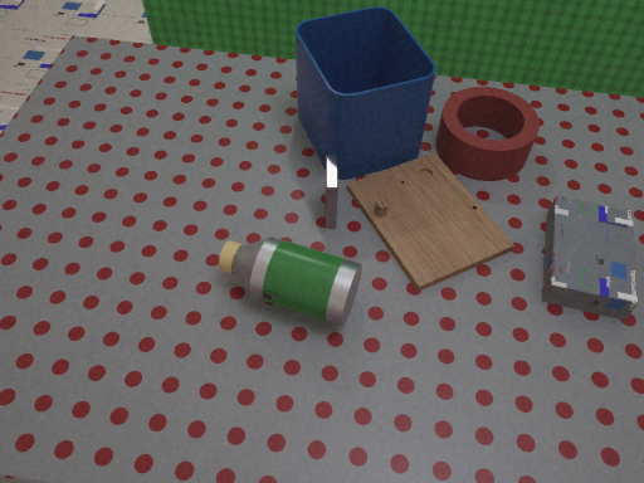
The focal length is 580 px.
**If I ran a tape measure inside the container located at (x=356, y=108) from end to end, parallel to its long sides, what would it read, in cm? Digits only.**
13.3

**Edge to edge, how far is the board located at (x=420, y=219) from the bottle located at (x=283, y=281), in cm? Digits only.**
5.1

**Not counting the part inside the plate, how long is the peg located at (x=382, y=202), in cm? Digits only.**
1.6

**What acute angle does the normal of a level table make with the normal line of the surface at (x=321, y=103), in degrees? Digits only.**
90

